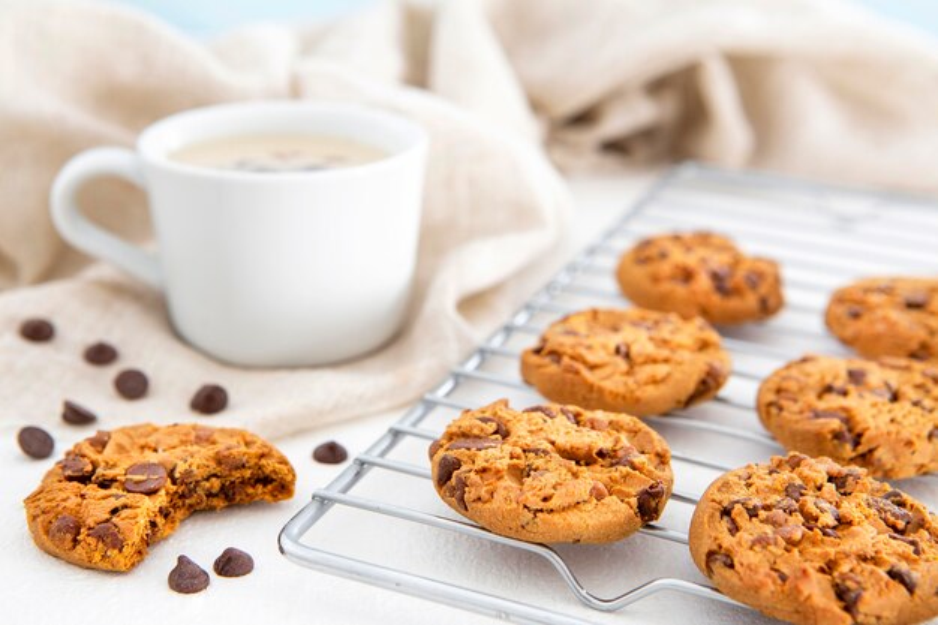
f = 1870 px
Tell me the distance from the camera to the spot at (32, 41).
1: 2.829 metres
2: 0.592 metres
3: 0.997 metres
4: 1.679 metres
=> 2: 0.592 metres
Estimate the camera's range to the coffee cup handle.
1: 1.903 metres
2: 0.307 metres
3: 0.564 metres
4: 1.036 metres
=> 3: 0.564 metres
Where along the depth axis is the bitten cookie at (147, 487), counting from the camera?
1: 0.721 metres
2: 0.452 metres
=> 2: 0.452 metres
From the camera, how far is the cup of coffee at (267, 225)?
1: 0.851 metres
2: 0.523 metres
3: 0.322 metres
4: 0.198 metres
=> 2: 0.523 metres
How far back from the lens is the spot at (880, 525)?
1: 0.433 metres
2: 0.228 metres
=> 1: 0.433 metres
